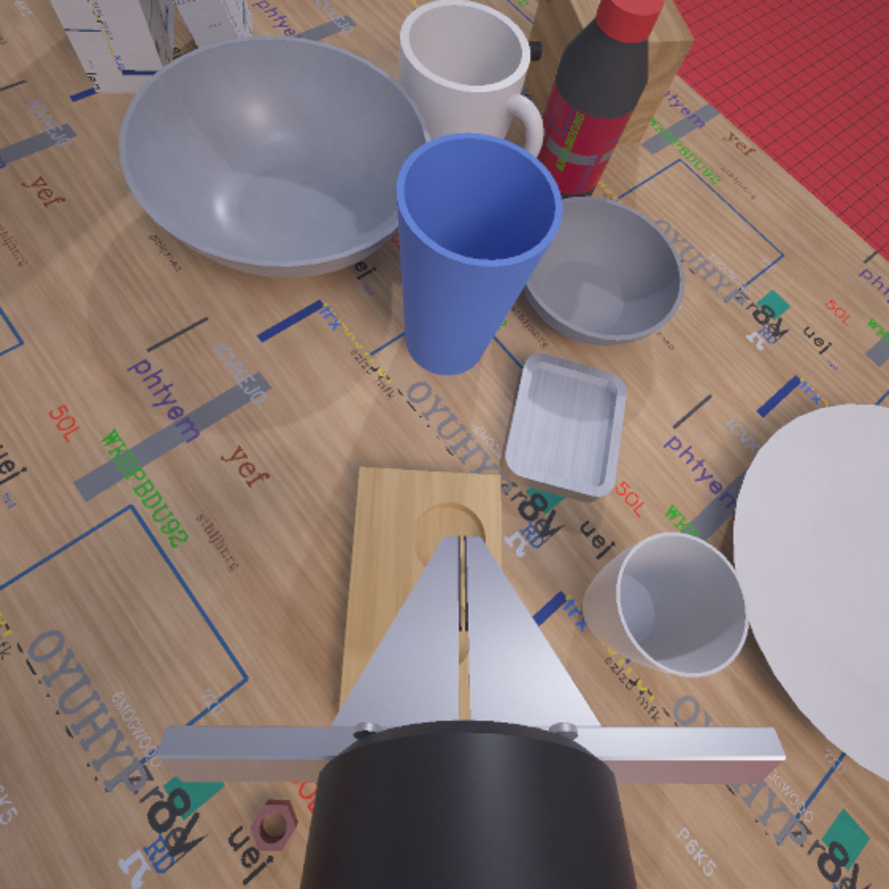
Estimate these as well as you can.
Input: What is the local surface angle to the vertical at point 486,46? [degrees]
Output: 1
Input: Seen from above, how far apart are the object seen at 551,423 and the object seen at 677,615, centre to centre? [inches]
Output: 4.0
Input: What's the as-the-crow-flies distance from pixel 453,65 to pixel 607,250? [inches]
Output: 6.2
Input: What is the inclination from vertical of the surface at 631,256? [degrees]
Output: 39
